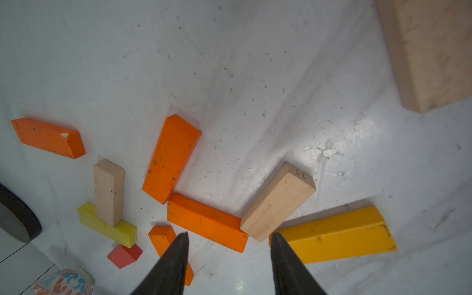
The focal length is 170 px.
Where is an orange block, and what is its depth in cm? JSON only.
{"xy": [56, 139], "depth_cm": 18.6}
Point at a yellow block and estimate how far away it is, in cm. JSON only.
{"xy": [354, 234], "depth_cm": 12.2}
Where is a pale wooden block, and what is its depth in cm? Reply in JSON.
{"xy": [290, 188], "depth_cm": 12.4}
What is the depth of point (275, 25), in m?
0.10
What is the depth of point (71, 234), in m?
0.31
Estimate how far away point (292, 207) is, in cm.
13.1
